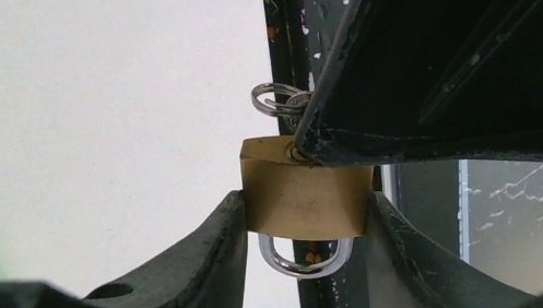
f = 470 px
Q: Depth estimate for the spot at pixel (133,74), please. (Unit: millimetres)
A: 260 mm.
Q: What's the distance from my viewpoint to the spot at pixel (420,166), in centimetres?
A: 34.0 cm.
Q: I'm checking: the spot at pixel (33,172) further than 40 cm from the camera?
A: No.
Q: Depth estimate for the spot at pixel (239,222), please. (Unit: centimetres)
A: 12.2 cm.
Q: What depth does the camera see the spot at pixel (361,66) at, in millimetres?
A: 94 mm.
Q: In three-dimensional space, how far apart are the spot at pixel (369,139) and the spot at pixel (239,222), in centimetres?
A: 4.0 cm.
